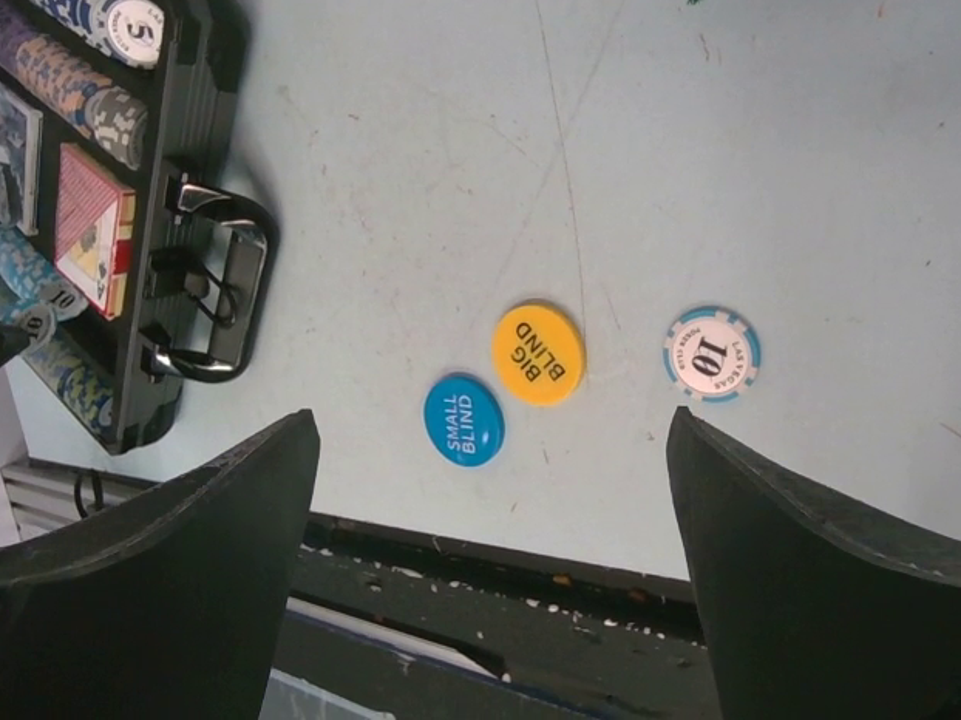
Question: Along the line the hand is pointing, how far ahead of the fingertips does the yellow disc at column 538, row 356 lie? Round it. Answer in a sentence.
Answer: To be level with the yellow disc at column 538, row 356, the gripper must still advance 5 in.

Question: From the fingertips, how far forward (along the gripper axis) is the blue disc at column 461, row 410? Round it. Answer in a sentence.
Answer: The approach depth from the fingertips to the blue disc at column 461, row 410 is about 5 in.

